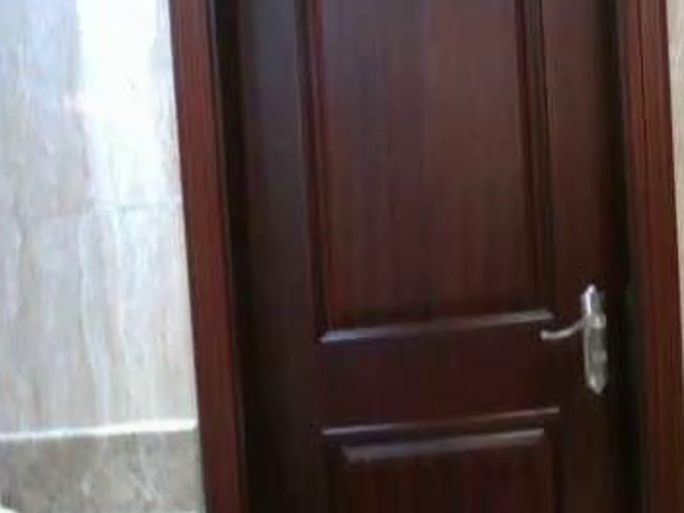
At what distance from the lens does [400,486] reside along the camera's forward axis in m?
1.146

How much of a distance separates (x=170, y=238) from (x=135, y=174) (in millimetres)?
102

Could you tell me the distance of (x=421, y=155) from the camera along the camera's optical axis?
46.18 inches

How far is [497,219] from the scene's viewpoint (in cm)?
114.4

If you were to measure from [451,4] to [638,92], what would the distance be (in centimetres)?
35.5

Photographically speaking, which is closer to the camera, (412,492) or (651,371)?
(651,371)

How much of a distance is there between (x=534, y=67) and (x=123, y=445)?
873mm

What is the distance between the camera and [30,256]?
118.0 centimetres

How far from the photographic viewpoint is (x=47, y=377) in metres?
1.164

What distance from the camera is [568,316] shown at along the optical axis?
3.631 feet

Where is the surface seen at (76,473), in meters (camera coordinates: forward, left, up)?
(1.130, 0.445, -0.279)

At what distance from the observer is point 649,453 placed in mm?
969

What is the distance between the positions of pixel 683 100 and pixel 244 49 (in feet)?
2.522

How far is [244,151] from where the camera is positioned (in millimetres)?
1213

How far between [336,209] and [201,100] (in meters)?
0.264

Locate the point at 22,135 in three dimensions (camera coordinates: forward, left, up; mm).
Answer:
(1194, 538, 149)

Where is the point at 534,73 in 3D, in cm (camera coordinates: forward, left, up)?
(114.4, -35.1, 24.8)

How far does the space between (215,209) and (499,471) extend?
60.3 centimetres

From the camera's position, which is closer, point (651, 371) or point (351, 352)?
point (651, 371)

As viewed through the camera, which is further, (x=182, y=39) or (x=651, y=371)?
(x=182, y=39)

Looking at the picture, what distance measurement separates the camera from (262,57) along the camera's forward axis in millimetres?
1227
